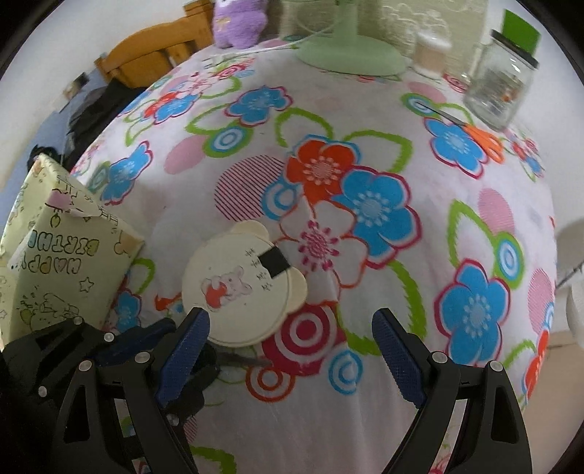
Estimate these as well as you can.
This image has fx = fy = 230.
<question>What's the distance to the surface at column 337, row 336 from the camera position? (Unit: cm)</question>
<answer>12.4 cm from the camera.</answer>
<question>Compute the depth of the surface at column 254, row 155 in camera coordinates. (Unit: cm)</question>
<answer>Estimated at 18.0 cm.</answer>
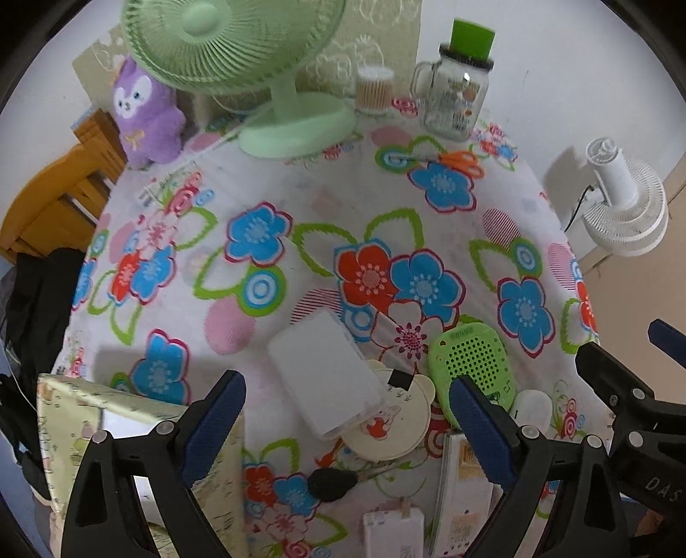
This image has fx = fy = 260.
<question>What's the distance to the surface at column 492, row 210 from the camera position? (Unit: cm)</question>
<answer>26.4 cm from the camera.</answer>
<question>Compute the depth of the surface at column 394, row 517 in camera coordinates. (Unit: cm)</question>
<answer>Estimated at 15.0 cm.</answer>
